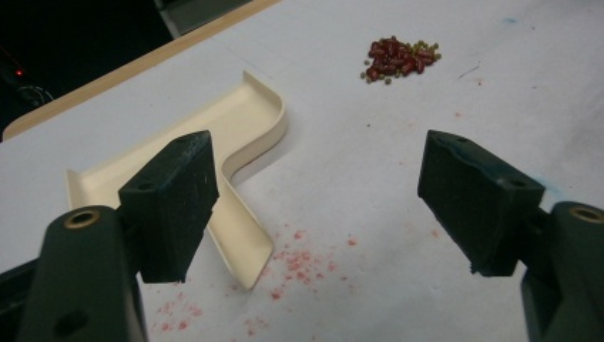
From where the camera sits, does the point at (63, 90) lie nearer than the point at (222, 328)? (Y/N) N
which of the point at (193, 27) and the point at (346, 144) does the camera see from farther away point at (193, 27)
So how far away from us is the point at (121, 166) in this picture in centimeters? 26.2
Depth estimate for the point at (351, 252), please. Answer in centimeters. 17.1
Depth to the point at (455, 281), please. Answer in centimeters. 15.1
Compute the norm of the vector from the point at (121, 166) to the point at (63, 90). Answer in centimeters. 173.0
